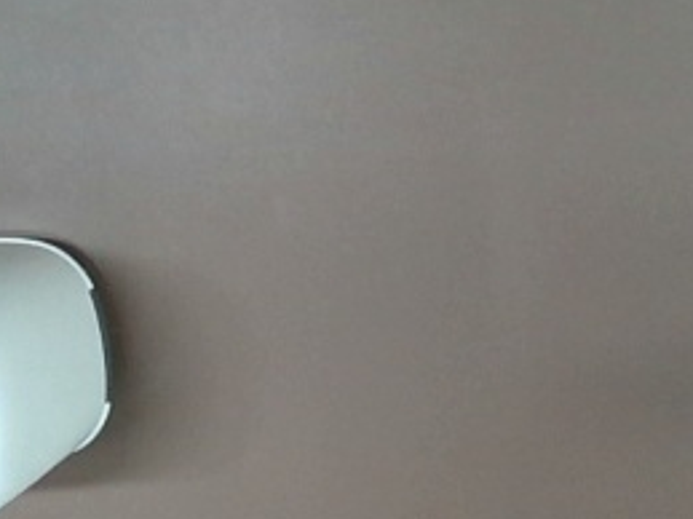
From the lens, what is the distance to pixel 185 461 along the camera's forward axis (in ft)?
2.113

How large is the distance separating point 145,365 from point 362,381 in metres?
0.134

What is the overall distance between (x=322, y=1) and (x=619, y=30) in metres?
0.167

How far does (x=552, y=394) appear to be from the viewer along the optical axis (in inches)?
24.03

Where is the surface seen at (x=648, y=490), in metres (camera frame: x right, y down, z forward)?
(0.182, 0.140, 0.611)

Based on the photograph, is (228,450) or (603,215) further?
(228,450)

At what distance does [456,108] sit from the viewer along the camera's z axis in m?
0.596

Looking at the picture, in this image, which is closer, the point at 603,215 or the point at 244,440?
the point at 603,215

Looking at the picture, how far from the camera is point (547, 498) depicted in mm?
619

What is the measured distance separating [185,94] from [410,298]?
0.177 metres

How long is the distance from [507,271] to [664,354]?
0.344ft

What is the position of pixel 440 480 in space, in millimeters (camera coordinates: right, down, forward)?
(57, 135, 626)

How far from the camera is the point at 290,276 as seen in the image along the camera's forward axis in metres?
0.621

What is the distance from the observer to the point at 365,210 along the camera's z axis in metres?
0.610

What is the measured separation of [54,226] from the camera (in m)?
0.634

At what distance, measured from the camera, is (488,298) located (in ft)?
1.994

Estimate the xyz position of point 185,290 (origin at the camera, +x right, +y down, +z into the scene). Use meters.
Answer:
(-0.096, 0.019, 0.630)

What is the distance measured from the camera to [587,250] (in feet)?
1.960

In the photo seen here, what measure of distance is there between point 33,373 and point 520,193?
285mm

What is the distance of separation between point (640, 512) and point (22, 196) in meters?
0.419
